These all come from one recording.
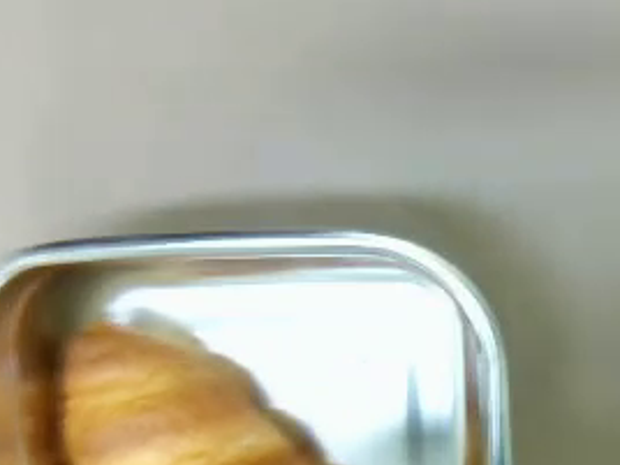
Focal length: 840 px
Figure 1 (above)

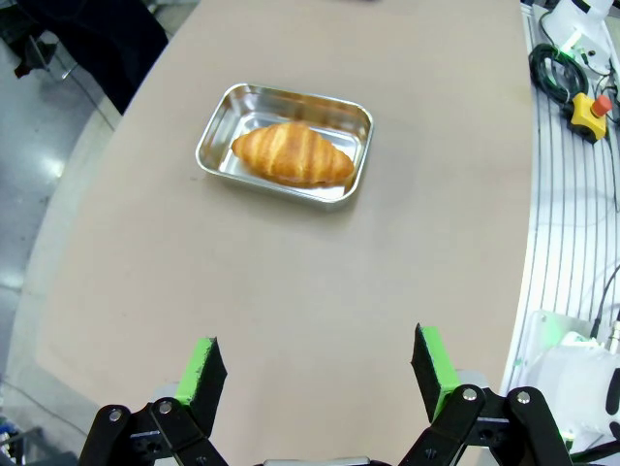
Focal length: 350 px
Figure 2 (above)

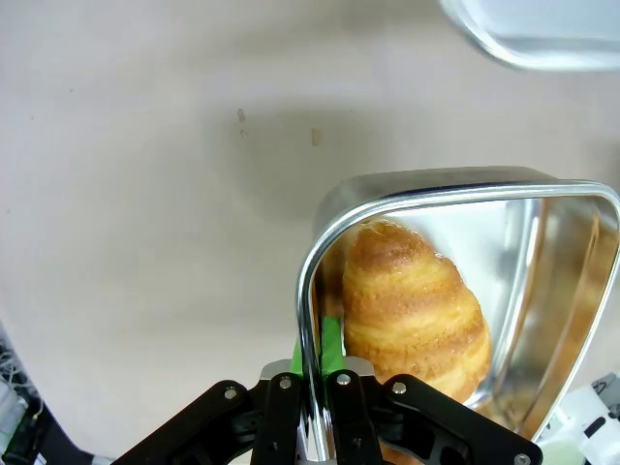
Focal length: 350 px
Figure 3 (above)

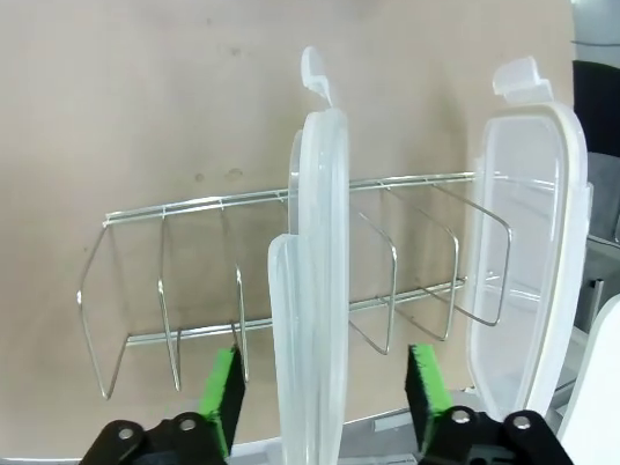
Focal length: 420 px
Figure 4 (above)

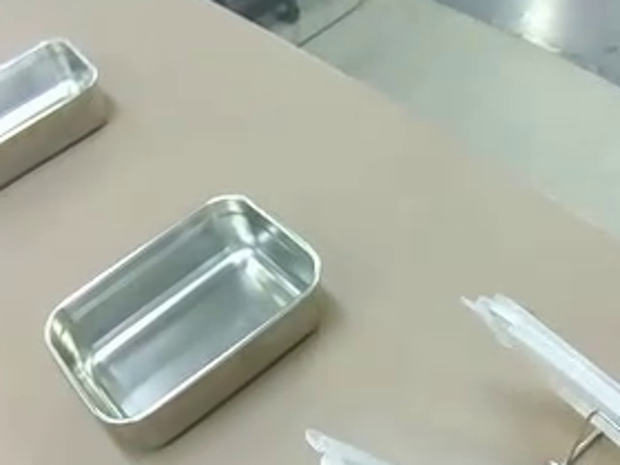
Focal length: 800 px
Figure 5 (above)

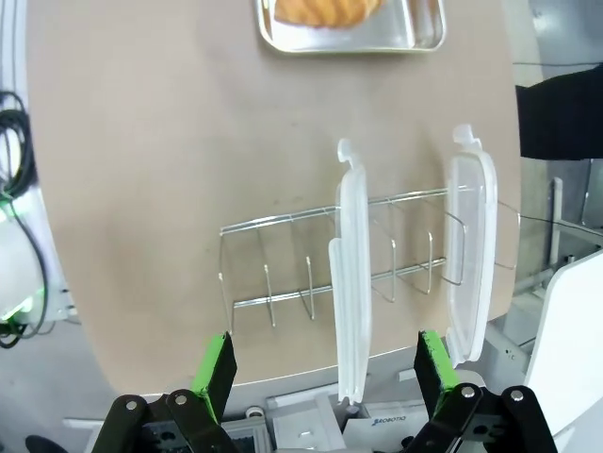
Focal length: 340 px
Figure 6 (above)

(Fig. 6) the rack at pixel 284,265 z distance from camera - 37.2 cm.
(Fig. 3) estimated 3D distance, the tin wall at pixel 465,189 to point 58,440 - 184.5 cm.
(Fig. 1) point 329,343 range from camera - 22.3 cm.
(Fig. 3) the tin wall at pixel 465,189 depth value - 10.2 cm.
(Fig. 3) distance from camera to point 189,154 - 25.5 cm.
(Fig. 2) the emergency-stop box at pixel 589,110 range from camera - 52.7 cm.
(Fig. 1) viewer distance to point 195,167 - 22.7 cm.
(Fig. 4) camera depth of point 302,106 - 26.2 cm.
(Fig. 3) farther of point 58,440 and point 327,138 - Point 58,440.
